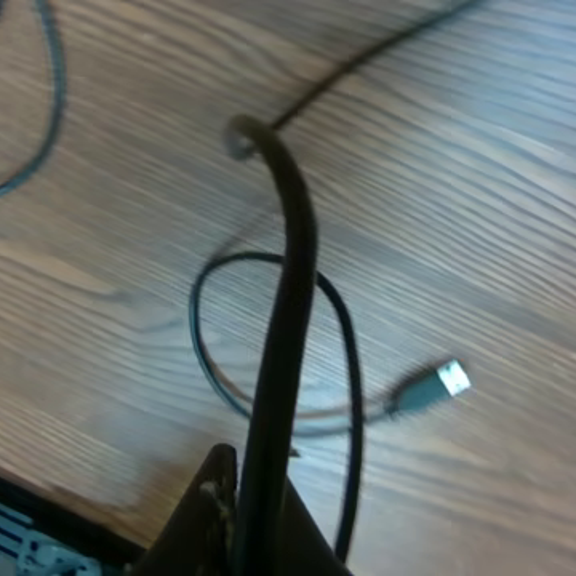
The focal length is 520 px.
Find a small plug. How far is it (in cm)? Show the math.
Pixel: (440, 383)
Edges: (388, 406), (465, 372)
Size in the image = √((465 - 388)² + (406 - 372)²) = 84 px
True size ≈ 4.7 cm
Depth = focal length · true size / size in the image = 520 · 4.7 / 84 = 29.1 cm
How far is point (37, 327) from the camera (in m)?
0.337
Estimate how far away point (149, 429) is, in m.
0.351
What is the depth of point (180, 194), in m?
0.281
